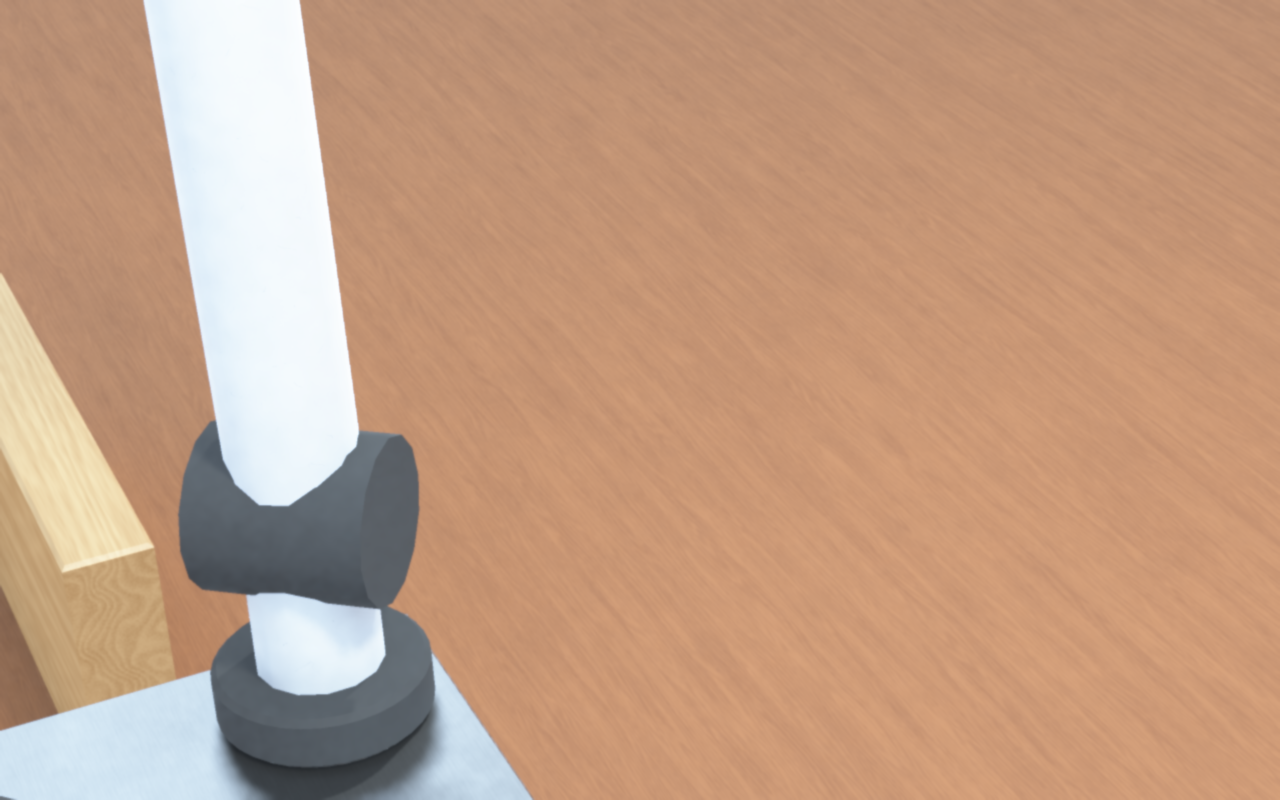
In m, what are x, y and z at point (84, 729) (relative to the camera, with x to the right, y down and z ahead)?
(-0.333, 0.198, 1.599)

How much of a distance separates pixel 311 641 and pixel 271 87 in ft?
1.143

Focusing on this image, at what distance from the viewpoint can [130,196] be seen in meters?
3.675

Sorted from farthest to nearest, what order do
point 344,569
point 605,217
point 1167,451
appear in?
point 605,217
point 1167,451
point 344,569

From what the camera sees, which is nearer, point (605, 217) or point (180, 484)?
point (180, 484)

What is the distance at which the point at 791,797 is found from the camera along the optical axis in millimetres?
2475

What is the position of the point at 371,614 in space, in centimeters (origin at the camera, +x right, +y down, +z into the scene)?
(-15.7, 12.6, 156.0)

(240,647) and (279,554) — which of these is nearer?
(279,554)

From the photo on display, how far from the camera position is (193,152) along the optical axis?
54.30 inches

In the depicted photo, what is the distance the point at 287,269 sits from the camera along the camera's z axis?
4.643 feet

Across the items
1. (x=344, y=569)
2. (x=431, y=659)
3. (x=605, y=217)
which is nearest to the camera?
(x=344, y=569)

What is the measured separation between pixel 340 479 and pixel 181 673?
125.9 cm

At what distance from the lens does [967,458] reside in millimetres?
2978

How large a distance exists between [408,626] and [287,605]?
0.108m

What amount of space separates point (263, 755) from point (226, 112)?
40.5 cm

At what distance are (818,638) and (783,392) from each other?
499mm

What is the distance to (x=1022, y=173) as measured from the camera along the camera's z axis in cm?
360.5

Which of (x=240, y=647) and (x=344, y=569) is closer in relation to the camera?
(x=344, y=569)

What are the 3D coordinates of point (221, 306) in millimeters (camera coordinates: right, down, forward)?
(-224, -50, 1428)

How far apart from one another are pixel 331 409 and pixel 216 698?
0.695 feet

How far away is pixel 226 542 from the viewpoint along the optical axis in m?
1.503

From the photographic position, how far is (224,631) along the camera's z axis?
2.753 meters

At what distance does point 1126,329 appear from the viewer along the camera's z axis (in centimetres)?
321.7
